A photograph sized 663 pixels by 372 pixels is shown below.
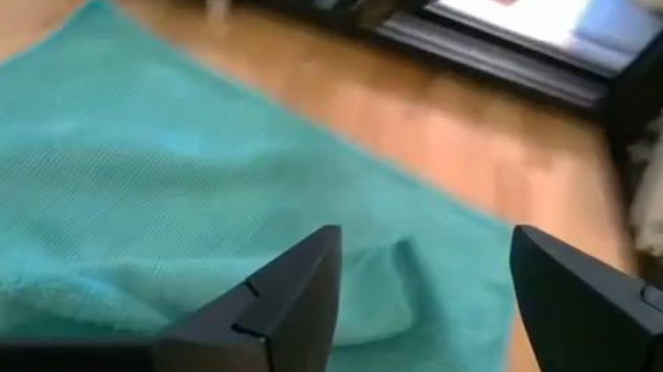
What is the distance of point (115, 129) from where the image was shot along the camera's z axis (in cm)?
24.3

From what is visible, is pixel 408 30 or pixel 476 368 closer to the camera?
pixel 476 368

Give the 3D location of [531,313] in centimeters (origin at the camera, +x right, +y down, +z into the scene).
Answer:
(3.9, 2.5, 8.6)

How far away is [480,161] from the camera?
0.957 ft

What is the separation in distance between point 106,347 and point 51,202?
0.21 metres

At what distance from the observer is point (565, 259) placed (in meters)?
0.08

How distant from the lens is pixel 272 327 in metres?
0.06

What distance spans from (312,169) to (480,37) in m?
0.19

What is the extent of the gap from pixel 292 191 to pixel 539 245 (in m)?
0.17

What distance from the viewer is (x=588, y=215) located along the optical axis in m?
0.28

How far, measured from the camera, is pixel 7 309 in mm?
169

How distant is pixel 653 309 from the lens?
0.209 ft

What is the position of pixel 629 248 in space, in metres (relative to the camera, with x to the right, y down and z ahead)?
(0.192, 0.040, 0.274)

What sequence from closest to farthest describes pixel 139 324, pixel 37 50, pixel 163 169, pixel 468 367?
pixel 139 324 → pixel 468 367 → pixel 163 169 → pixel 37 50

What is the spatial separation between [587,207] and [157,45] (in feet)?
0.95

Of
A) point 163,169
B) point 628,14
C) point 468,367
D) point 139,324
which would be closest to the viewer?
point 139,324

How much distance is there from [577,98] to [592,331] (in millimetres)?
319

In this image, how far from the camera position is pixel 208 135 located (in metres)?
0.25

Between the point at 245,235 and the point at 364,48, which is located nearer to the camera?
the point at 245,235

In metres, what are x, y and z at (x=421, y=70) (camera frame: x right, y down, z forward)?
(0.067, -0.086, 0.334)

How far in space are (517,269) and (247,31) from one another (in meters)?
0.27

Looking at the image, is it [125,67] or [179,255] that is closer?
[179,255]

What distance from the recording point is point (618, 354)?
0.06 m
